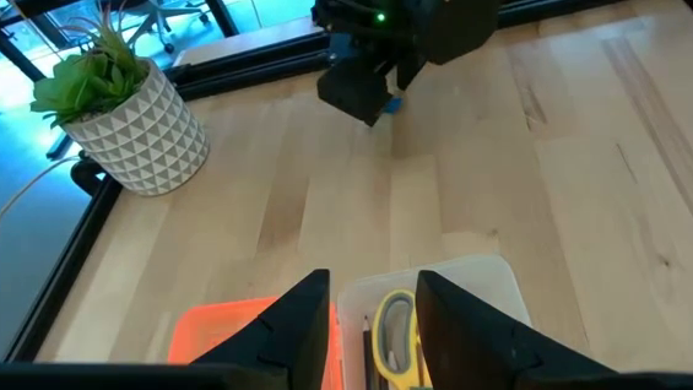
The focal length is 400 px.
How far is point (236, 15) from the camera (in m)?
2.349
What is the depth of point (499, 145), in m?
0.402
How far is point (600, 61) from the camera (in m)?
0.428
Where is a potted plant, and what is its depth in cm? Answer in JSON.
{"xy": [109, 97], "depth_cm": 44.4}
